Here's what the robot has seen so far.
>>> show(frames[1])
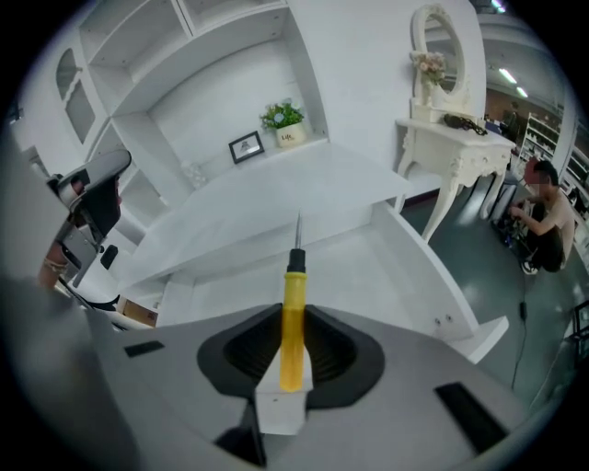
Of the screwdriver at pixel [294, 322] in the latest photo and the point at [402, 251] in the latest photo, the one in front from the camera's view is the screwdriver at pixel [294, 322] in the latest photo.
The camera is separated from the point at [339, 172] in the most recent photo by 27.8cm.
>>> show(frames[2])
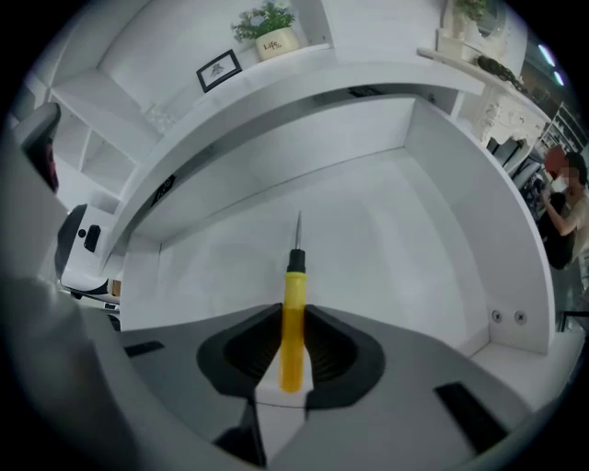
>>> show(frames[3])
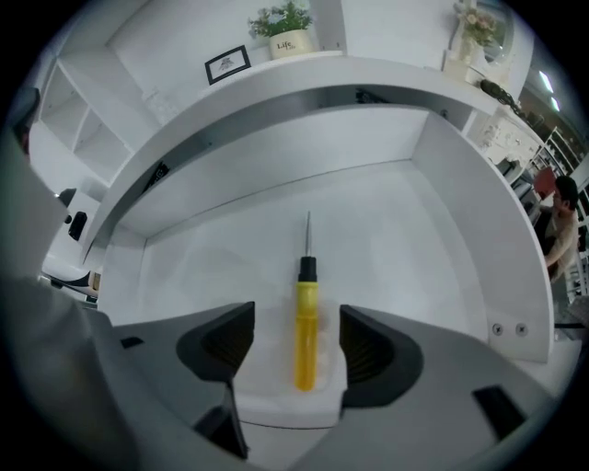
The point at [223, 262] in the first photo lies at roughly 33.2cm from the camera.
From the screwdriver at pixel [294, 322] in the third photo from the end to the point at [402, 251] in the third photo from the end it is 23.9cm.
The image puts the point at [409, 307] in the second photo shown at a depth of 10.2cm.
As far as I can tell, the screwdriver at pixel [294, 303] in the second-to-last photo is 10.3cm from the camera.
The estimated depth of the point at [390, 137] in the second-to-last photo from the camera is 14.7cm.
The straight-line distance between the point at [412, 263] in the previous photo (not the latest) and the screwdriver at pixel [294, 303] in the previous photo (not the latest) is 12.3cm.
